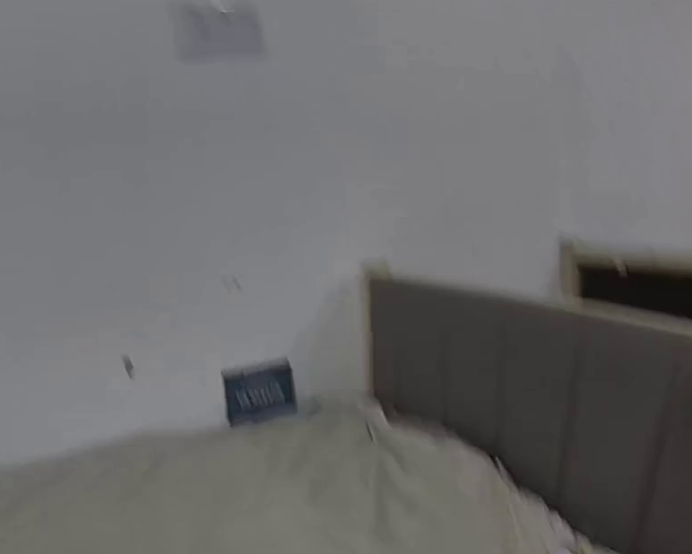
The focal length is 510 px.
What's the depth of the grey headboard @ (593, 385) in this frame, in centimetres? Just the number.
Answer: 65.0
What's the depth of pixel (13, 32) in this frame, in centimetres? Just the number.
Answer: 92.0
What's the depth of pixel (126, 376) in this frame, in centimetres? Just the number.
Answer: 107.5
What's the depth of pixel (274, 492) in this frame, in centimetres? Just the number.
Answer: 80.8
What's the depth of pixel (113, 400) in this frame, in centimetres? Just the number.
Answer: 106.1
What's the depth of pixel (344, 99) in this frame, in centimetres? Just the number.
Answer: 130.5
